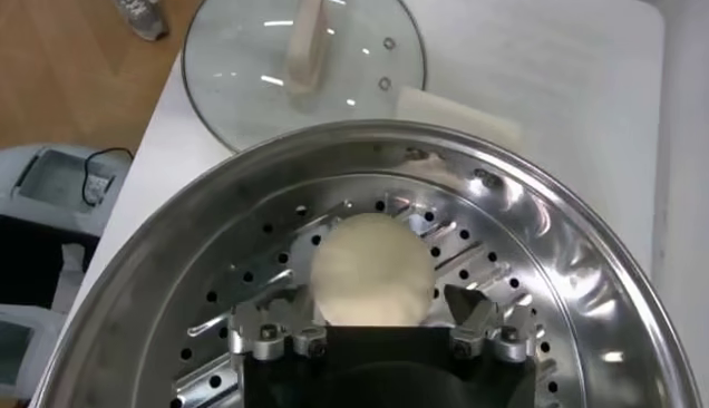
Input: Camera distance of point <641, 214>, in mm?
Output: Depth: 433 mm.
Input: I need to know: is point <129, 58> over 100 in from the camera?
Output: nope
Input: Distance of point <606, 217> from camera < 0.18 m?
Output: nope
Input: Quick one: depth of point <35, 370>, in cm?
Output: That's 79.2 cm.
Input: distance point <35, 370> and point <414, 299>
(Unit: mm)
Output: Straight line: 974 mm.
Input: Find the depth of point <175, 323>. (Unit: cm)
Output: Its depth is about 21.7 cm.
